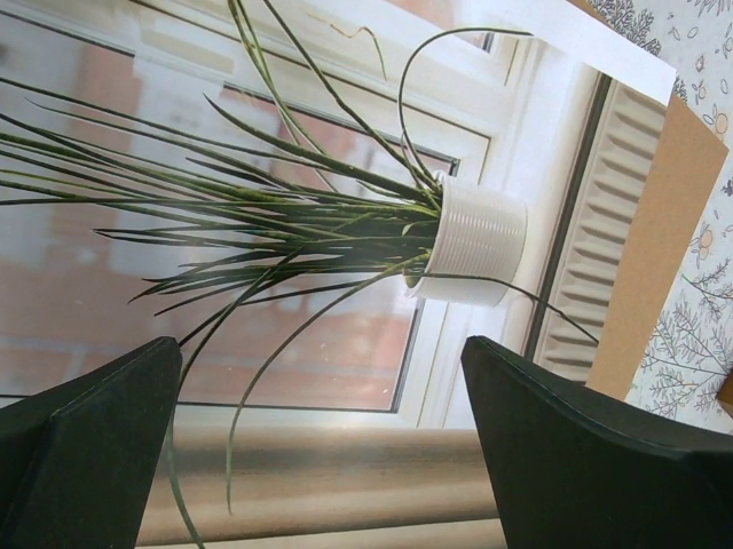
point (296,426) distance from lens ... 17 centimeters
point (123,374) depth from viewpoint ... 10 centimeters
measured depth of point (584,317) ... 24 centimeters
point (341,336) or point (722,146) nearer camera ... Point (341,336)
